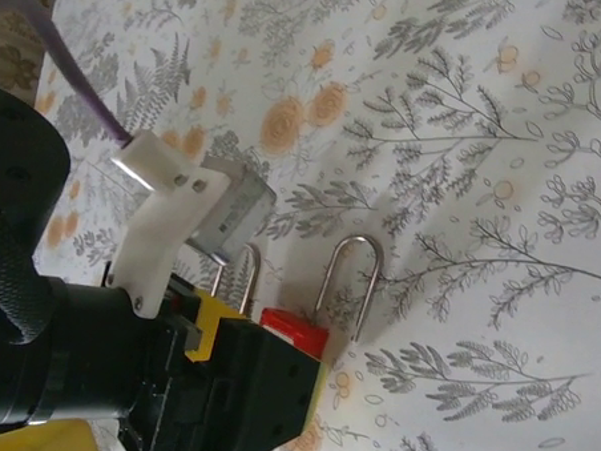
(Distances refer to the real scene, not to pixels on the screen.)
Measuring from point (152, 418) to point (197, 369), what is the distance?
0.03m

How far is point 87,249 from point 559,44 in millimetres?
461

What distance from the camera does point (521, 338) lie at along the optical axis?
0.705 ft

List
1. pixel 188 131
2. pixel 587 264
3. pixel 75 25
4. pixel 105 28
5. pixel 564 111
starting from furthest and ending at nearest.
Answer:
pixel 75 25 → pixel 105 28 → pixel 188 131 → pixel 564 111 → pixel 587 264

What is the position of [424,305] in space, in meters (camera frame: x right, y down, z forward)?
(0.062, 0.040, 0.253)

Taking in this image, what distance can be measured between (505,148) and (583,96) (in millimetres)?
40

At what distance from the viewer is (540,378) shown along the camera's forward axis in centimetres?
20.6

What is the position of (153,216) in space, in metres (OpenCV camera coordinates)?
(-0.061, -0.004, 0.226)

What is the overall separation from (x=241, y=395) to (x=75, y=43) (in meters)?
0.61

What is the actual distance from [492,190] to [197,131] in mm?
270

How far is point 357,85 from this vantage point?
320mm

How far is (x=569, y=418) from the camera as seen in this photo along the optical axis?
0.637ft

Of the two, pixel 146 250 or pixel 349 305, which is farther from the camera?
pixel 349 305

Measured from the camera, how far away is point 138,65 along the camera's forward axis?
540 millimetres

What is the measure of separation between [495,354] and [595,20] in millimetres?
156

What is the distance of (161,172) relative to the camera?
0.764 feet

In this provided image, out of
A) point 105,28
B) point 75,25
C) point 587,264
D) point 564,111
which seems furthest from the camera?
point 75,25

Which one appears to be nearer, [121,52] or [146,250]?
[146,250]

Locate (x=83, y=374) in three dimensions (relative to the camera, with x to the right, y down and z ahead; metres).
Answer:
(-0.083, 0.057, 0.204)

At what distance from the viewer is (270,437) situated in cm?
23.0

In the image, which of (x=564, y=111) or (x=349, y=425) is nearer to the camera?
(x=564, y=111)

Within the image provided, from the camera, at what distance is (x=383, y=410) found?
25.6 centimetres

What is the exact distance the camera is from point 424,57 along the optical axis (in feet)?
0.94
